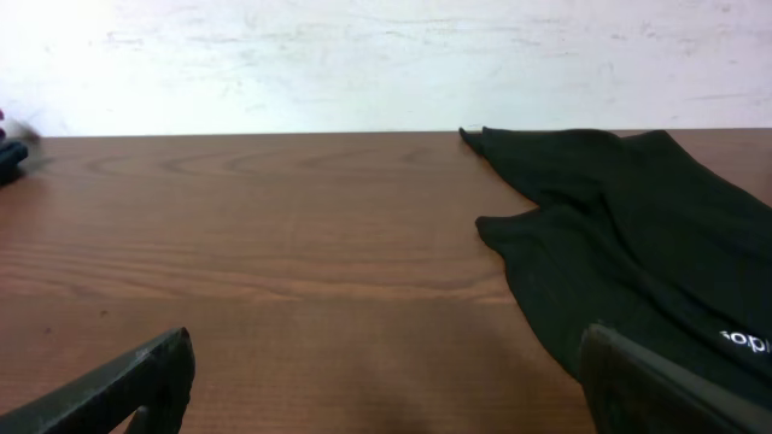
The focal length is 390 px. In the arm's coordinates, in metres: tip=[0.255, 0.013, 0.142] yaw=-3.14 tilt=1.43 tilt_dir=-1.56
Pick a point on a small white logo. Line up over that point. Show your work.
Small white logo: pixel (743, 339)
Spot straight below the gripper: below the picture
Gap right in the picture ≈ 0.240 m
Gap up in the picture ≈ 0.122 m
Picture right, in the arm's axes = (cos(yaw), sin(yaw)) = (cos(-3.14), sin(-3.14)) = (-1.000, -0.002)
Picture up, in the arm's axes = (-sin(yaw), cos(yaw)) = (0.002, -1.000)
Move = gap right × picture right + gap up × picture up = 0.240 × (-1.000, -0.002) + 0.122 × (0.002, -1.000) = (-0.240, -0.122) m
Goal = tip + move = (0.255, 0.013) + (-0.240, -0.122) = (0.015, -0.109) m
Distance to move = √((-0.240)² + (-0.122)²) = 0.269 m
Lined up before the move (within 0.02 m)? 0.269 ≥ 0.02, so no
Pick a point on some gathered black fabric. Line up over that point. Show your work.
Gathered black fabric: pixel (636, 254)
Spot straight below the gripper: below the picture
Gap right in the picture ≈ 0.211 m
Gap up in the picture ≈ 0.208 m
Picture right, in the arm's axes = (cos(yaw), sin(yaw)) = (cos(-3.14), sin(-3.14)) = (-1.000, -0.002)
Picture up, in the arm's axes = (-sin(yaw), cos(yaw)) = (0.002, -1.000)
Move = gap right × picture right + gap up × picture up = 0.211 × (-1.000, -0.002) + 0.208 × (0.002, -1.000) = (-0.211, -0.208) m
Goal = tip + move = (0.255, 0.013) + (-0.211, -0.208) = (0.044, -0.195) m
Distance to move = √((-0.211)² + (-0.208)²) = 0.296 m
Lined up before the move (within 0.02 m)? 0.296 ≥ 0.02, so no
